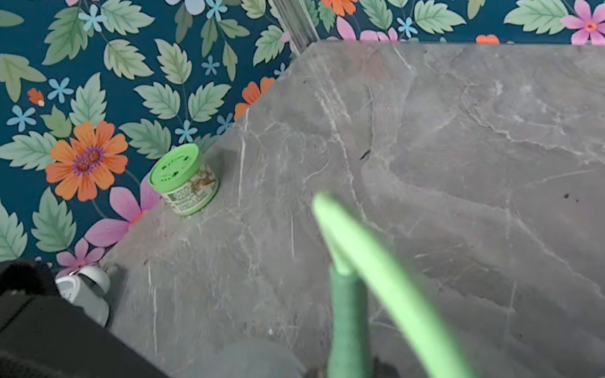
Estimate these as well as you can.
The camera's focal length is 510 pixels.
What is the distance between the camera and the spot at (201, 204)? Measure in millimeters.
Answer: 630 mm from the camera.
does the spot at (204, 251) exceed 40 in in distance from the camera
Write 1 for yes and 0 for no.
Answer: 0
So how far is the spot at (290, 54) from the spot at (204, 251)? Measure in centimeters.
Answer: Around 41.1 cm.
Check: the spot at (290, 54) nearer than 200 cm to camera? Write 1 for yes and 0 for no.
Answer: 1
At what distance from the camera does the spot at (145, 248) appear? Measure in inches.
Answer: 24.8 in or so.
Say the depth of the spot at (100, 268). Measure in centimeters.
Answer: It's roughly 59.3 cm from the lens.
